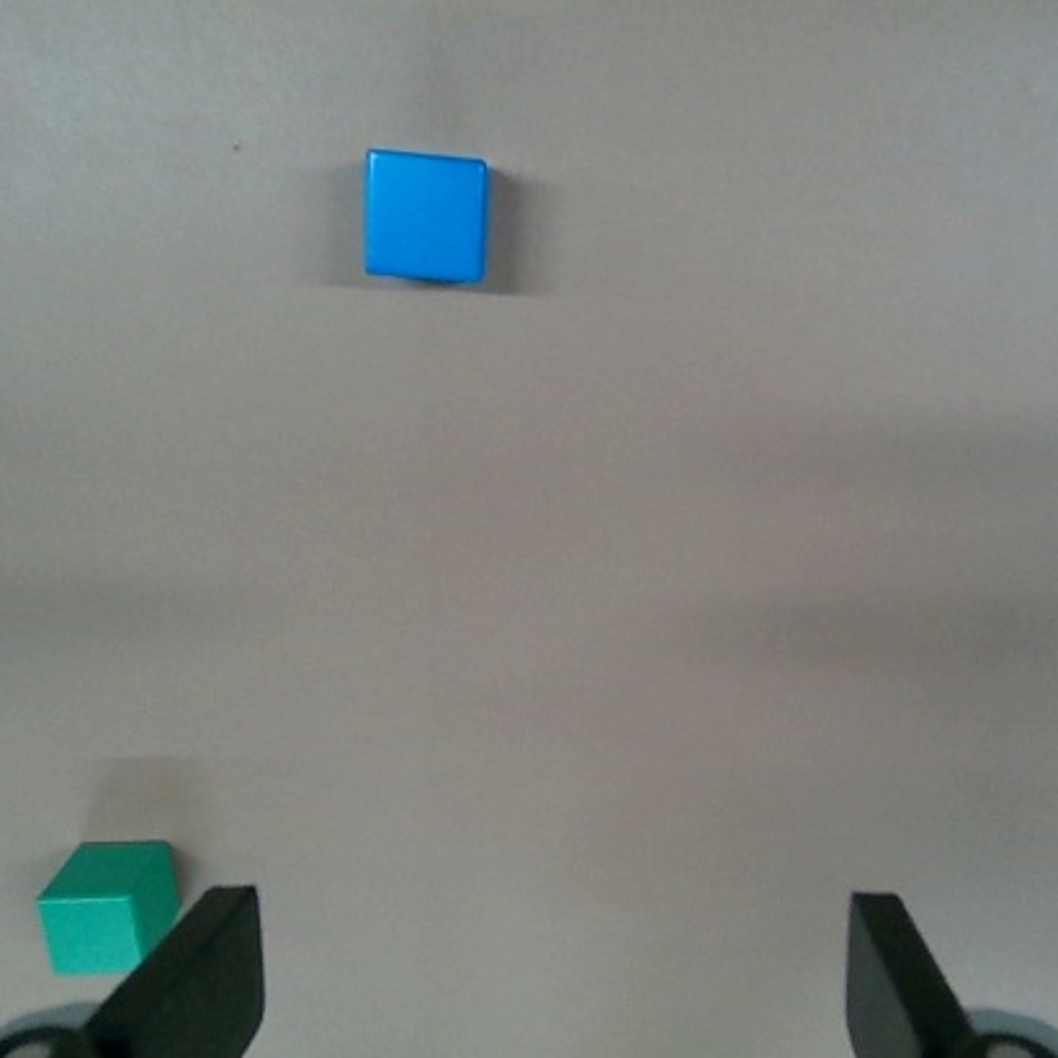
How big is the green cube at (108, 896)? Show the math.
Actual span ≈ 6.7 cm
Endpoints: (106, 842), (112, 970)
Span in the image = √((112 - 106)² + (970 - 842)²) = 128 px
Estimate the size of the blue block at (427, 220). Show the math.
Actual span ≈ 4.9 cm
Endpoints: (427, 155), (427, 279)
Span in the image = 279 - 155 = 124 px
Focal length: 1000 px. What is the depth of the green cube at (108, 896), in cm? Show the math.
Distance = focal length · actual span / span in the image = 1000 · 6.7 / 128 = 52.3 cm
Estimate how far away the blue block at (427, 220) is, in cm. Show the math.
Distance = focal length · actual span / span in the image = 1000 · 4.9 / 124 = 39.5 cm
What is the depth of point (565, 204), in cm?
46.0
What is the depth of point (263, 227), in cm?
45.4
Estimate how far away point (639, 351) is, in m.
0.484
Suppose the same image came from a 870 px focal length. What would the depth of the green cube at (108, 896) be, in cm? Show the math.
Distance = focal length · actual span / span in the image = 870 · 6.7 / 128 = 45.5 cm
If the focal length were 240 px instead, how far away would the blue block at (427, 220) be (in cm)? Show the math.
Distance = focal length · actual span / span in the image = 240 · 4.9 / 124 = 9.5 cm
